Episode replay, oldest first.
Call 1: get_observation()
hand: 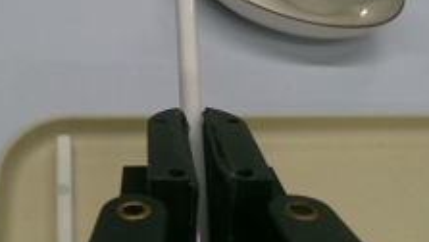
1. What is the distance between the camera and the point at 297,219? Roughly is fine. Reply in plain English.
Maybe 69 mm.
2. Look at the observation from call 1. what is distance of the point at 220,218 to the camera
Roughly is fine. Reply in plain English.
I'd say 81 mm.
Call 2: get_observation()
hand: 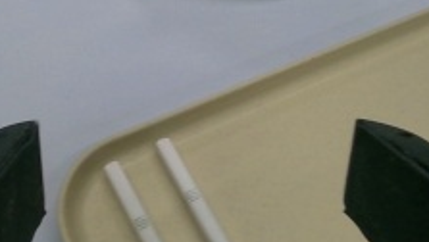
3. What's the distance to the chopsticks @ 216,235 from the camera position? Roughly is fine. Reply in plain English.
Around 168 mm.
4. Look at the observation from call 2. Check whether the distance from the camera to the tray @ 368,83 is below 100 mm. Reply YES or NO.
NO
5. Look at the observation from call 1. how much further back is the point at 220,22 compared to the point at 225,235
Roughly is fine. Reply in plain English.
Around 242 mm, I think.
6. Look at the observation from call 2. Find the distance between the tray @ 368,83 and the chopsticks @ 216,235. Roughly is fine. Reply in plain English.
Looks like 122 mm.
